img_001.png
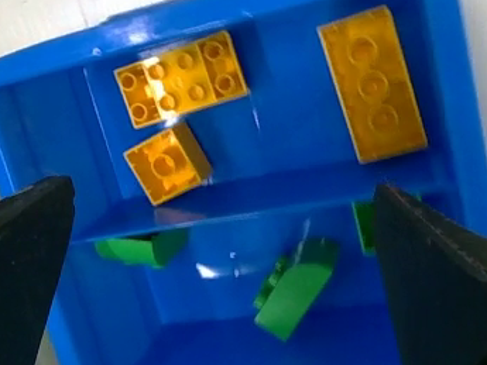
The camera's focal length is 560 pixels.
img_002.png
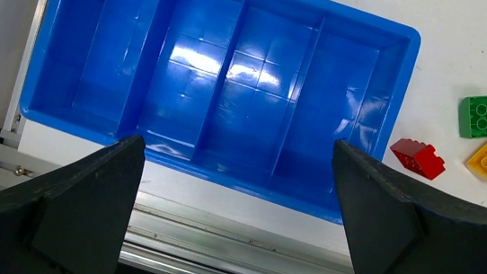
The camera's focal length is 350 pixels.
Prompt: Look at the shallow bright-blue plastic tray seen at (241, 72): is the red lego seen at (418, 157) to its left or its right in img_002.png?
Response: Right

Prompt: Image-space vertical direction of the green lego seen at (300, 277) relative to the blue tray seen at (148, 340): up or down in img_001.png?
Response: Up

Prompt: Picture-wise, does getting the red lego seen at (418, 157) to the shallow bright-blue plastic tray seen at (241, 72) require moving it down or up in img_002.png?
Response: Up

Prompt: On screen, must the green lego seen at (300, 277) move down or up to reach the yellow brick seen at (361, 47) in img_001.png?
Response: Up

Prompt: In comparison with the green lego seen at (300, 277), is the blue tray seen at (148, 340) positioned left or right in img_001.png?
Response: Left

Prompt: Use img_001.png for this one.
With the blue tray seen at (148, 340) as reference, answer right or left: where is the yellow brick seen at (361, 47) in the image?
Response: Right

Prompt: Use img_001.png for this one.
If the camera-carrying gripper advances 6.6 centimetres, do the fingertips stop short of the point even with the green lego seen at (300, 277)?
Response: No

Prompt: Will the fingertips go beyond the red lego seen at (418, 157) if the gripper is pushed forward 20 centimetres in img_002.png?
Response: Yes

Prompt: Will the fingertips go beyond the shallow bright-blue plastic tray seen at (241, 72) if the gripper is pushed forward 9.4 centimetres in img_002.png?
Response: No

